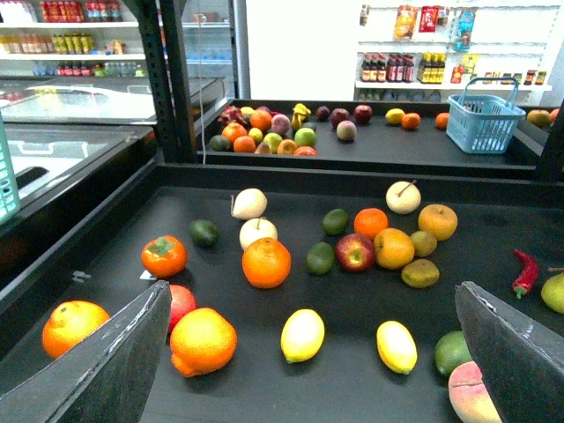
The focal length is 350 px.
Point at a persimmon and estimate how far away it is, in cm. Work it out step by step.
Position in the image: (164, 256)
Edges: (144, 267), (184, 247)
Span in the image = sqrt((184 - 144)^2 + (267 - 247)^2) = 45 px
Physical span: about 8.7 cm
Distance from the camera = focal length * physical span / span in the image = 350 * 8.7 / 45 = 67.7 cm
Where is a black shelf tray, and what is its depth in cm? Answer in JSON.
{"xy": [352, 388], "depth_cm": 52.6}
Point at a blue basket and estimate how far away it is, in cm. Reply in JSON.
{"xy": [485, 119], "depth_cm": 146.0}
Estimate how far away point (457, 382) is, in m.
0.48
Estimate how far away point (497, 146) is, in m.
1.52
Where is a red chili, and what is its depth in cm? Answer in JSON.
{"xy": [525, 271], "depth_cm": 75.6}
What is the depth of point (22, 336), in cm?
60.2
